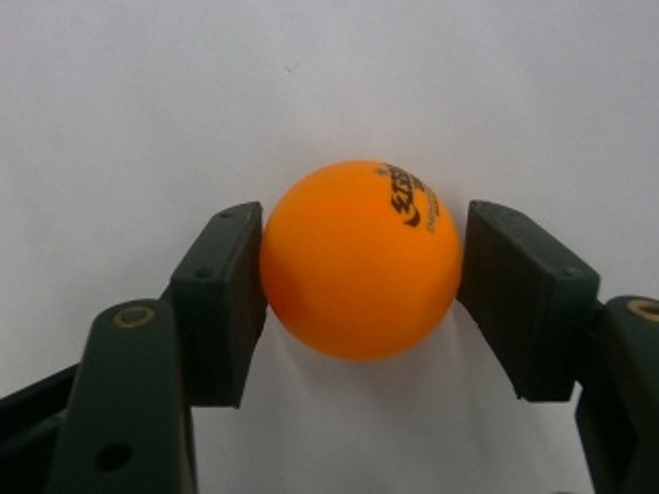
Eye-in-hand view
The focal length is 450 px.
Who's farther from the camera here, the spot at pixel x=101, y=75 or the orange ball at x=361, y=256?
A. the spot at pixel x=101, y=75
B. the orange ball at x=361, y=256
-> A
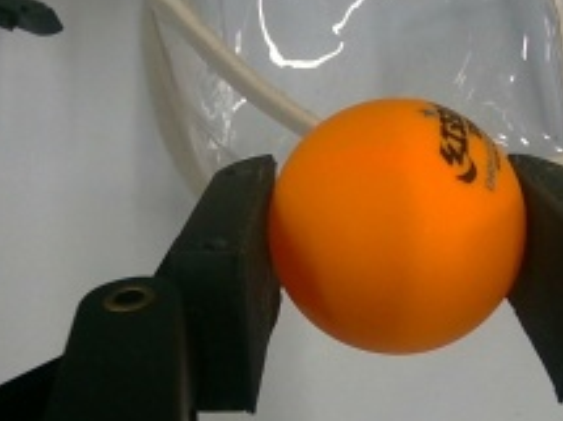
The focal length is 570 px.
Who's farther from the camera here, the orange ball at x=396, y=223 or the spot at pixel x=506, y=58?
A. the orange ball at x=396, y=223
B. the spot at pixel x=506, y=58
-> B
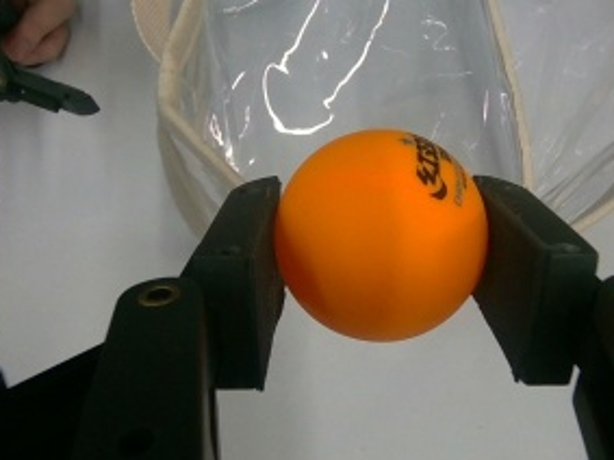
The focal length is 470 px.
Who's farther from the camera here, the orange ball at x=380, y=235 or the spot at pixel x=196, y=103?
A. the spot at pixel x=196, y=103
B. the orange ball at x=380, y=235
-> A
